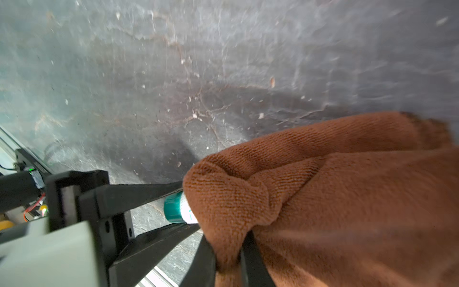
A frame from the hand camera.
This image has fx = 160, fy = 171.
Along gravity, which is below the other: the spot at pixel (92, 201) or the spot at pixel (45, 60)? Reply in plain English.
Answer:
It's the spot at pixel (45, 60).
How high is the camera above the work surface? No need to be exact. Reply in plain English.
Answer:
It's 13 centimeters up.
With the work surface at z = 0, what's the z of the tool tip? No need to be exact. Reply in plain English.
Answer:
The tips are 6 centimeters up.
